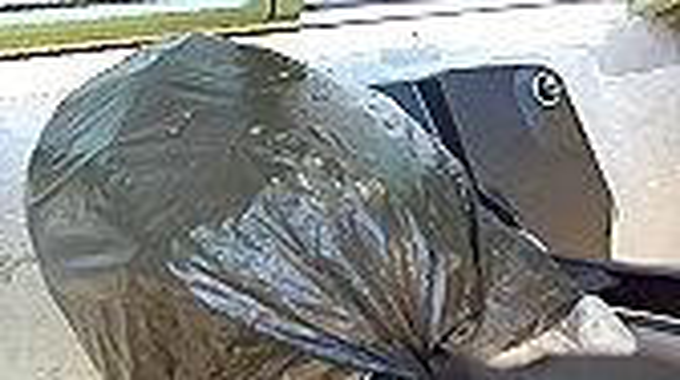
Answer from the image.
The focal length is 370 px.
Pixel <370, 289> lies at a distance from the black trash bag at <252, 204> of about 5.8 centimeters.
In the real scene, pixel <657, 90> and pixel <402, 70> are separated by 85.0 centimeters, point to point.
Pixel <370, 289> appears at a camera distance of 12.9 centimeters.
Measured from the camera, the closer of the black trash bag at <252, 204> and pixel <637, 131> is the black trash bag at <252, 204>.
Between pixel <601, 62> and pixel <402, 70>, the one lying at greater depth is pixel <601, 62>.
The distance separating pixel <491, 86> and pixel <637, 131> is roughly 82.2 centimeters.
Between pixel <592, 62> and pixel <491, 86>, the more distant from the lens is pixel <592, 62>.
The depth at pixel <657, 90> is 112.5 centimeters.
